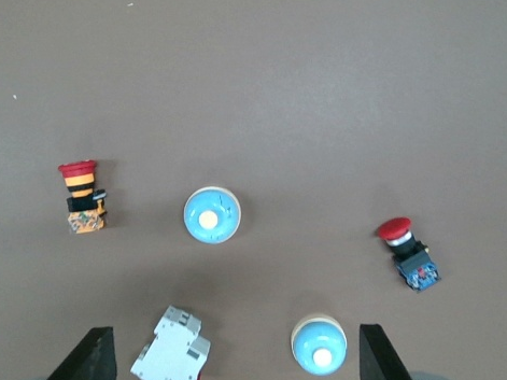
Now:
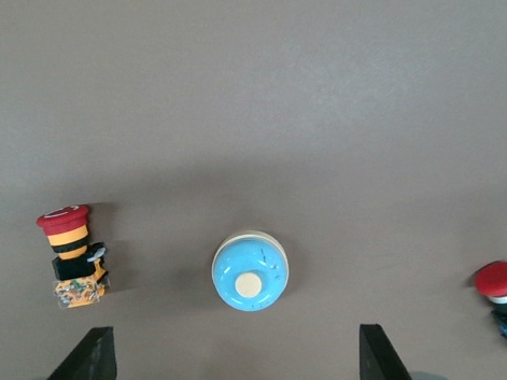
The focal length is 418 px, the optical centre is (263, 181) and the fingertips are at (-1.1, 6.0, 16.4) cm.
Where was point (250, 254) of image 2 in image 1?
[212, 200]
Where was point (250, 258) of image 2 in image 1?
[211, 202]
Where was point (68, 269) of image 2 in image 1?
[78, 204]
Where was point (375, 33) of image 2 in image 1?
[311, 46]
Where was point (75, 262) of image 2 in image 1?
[84, 199]
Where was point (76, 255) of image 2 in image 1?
[85, 194]
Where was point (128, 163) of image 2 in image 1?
[127, 131]
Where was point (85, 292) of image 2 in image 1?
[89, 222]
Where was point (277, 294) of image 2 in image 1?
[230, 232]
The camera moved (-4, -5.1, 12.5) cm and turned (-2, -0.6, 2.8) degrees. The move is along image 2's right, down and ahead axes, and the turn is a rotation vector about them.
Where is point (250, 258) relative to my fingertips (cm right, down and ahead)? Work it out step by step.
Match in image 1: (211, 202)
Lens distortion: small
With the camera's turn undone = (211, 202) rotated by (2, 0.6, -2.8) degrees = (216, 190)
Parallax in y = 190 − 258 = -68 px
Pixels from centre = 190 − 181 = 9 px
Depth = (focal length × move down − pixels from centre × move ahead) ÷ parallax = (418 × (-5.1) − 9 × 12.5) ÷ (-68) = (-2131.8 − 112.5) ÷ (-68) = -2244.3 ÷ (-68) = 33.0 cm
Right of the camera = (x − centre x) × depth ÷ focal length = (250 − 263) × 33.0 ÷ 418 = -1.0 cm
Down from the camera = (y − centre y) × depth ÷ focal length = (258 − 181) × 33.0 ÷ 418 = 6.1 cm
From the fingertips = (right, down, depth) − fingertips = (-1.0, 6.1, 33.0) − (-1.1, 6.0, 16.4) = (0.1, 0.1, 16.6) cm
Would closing now pinch that exact spot? no
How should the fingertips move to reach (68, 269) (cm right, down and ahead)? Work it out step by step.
Match in image 1: (78, 204)
Lens distortion: small
With the camera's turn undone = (78, 204) rotated by (2, 0.6, -2.8) degrees = (84, 198)
Parallax in y = 198 − 269 = -71 px
Pixels from centre = 198 − 181 = 17 px
Depth = (focal length × move down − pixels from centre × move ahead) ÷ parallax = (418 × (-5.1) − 17 × 12.5) ÷ (-71) = (-2131.8 − 212.5) ÷ (-71) = -2344.3 ÷ (-71) = 33.0 cm
Right of the camera ≈ -15.6 cm
Down from the camera ≈ 7.0 cm
From the fingertips = (right, down, depth) − fingertips = (-15.6, 7.0, 33.0) − (-1.1, 6.0, 16.4) = (-14.5, 1.0, 16.6) cm
Would closing now pinch that exact spot? no
